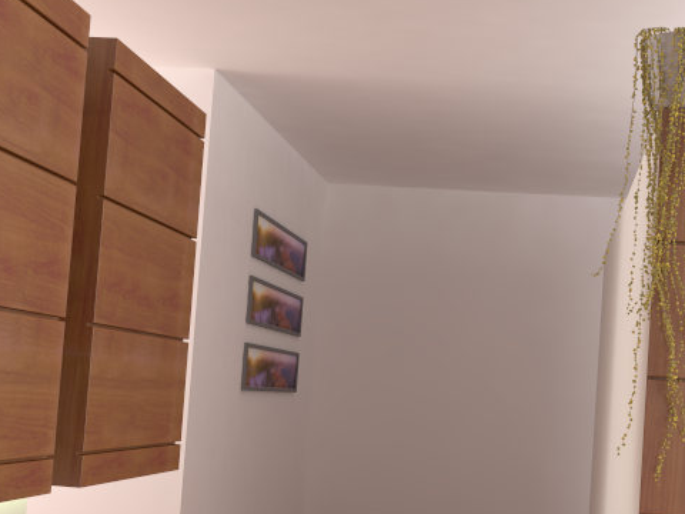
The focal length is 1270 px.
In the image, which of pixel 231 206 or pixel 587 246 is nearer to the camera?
pixel 231 206

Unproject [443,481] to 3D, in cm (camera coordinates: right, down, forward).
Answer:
(67, 150, 836)

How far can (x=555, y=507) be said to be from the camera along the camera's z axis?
8.23 m

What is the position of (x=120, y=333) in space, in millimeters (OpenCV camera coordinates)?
(-622, 216, 3585)

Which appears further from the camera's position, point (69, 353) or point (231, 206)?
point (231, 206)

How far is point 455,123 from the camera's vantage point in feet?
21.3

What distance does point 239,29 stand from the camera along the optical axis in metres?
5.10

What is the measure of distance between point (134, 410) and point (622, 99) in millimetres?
2970

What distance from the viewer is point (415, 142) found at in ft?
23.2

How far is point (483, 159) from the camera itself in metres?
7.41

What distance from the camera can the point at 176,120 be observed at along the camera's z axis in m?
4.00

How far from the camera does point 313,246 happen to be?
831cm

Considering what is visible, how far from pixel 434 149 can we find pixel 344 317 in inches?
70.3

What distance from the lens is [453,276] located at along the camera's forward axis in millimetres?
8505

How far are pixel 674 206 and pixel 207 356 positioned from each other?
2786 mm

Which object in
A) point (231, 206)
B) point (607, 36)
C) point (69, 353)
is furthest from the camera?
point (231, 206)

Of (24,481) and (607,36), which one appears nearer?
(24,481)

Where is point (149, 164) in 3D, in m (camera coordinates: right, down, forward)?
(-0.57, -0.27, 3.76)

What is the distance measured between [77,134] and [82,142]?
0.77ft

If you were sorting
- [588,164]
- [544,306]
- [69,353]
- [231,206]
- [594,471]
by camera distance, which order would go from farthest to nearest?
[544,306] > [588,164] > [594,471] > [231,206] > [69,353]

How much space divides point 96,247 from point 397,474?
5.33 m

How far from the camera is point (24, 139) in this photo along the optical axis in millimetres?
2896

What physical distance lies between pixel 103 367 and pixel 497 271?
17.3ft
